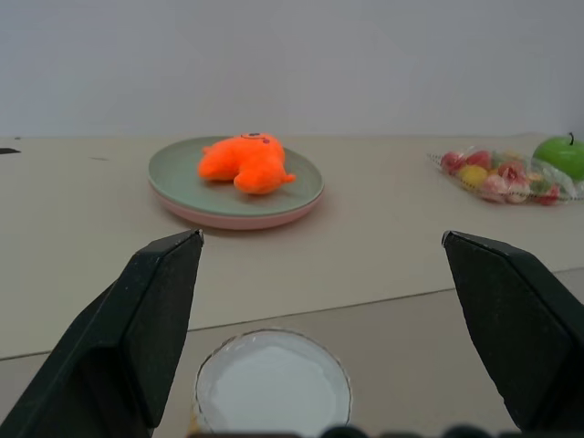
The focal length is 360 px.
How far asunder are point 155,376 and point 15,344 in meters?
0.218

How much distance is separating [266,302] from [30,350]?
0.154 m

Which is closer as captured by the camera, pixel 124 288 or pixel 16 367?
pixel 124 288

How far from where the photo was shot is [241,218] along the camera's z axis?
1.088ft

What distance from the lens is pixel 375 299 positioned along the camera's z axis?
29.1 cm

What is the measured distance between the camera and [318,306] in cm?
27.9

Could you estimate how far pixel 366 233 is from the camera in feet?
1.231

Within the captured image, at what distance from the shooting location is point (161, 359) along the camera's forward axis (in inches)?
2.85

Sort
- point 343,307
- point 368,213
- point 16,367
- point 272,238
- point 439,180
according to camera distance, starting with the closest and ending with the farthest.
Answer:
point 16,367, point 343,307, point 272,238, point 368,213, point 439,180

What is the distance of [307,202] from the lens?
1.179 ft

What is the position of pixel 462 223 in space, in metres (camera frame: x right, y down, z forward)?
(0.199, 0.003, 0.418)

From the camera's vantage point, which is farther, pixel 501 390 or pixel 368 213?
pixel 368 213

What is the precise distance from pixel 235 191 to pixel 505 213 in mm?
336

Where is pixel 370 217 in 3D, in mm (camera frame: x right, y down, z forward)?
(89, -3, 404)

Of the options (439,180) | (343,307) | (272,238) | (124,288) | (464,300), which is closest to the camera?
(124,288)

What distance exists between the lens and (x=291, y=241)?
0.347 m

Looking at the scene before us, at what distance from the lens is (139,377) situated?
6.3 cm

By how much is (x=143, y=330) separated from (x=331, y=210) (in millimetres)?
353

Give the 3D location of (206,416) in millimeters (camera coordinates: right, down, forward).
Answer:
(-26, 61, 111)

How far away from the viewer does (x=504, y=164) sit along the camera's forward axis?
1.646 feet

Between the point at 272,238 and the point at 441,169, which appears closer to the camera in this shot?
the point at 272,238

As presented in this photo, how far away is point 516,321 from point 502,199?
0.465 m
